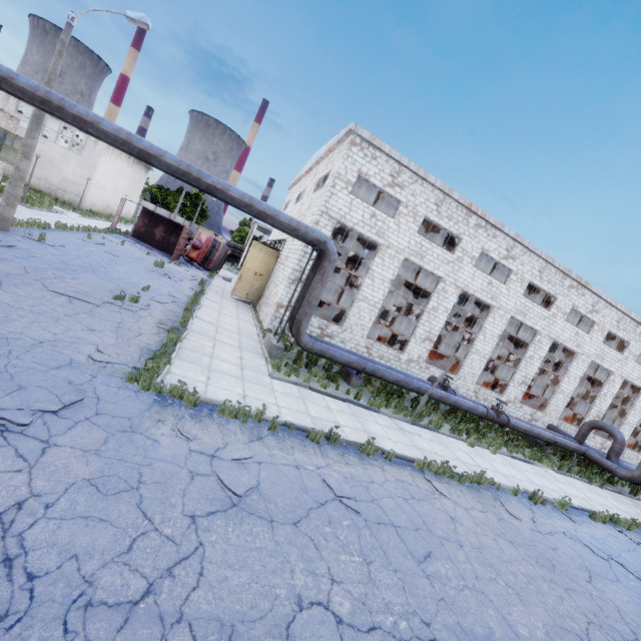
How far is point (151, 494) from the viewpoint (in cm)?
439

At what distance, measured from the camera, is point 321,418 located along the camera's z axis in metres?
9.43

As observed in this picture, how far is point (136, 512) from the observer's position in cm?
404

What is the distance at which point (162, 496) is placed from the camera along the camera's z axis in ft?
14.5

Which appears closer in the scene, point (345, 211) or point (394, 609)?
point (394, 609)

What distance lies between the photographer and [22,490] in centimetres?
368

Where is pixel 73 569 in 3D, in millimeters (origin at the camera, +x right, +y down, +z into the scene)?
(-2440, 2460, 3168)

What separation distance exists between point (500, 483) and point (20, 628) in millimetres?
11419

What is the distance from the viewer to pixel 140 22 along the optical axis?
12.9 metres

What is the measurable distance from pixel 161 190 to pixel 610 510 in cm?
7534

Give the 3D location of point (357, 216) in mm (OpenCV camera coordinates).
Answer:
(1944, -5514, 17047)

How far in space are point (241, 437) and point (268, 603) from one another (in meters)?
3.26

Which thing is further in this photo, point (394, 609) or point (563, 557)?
point (563, 557)

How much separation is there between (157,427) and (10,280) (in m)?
7.21

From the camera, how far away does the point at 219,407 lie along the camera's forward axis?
7.44 metres

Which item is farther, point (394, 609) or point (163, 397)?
point (163, 397)

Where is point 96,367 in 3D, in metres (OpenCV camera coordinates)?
(-4.72, 0.98, 6.76)

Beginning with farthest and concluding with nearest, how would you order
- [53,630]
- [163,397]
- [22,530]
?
[163,397]
[22,530]
[53,630]

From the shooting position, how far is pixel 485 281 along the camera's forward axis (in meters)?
20.1

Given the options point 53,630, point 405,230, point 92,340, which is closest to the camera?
point 53,630

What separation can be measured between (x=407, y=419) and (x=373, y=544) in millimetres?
7818

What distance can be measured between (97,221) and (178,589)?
3510cm

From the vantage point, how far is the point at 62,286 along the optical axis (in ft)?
33.7
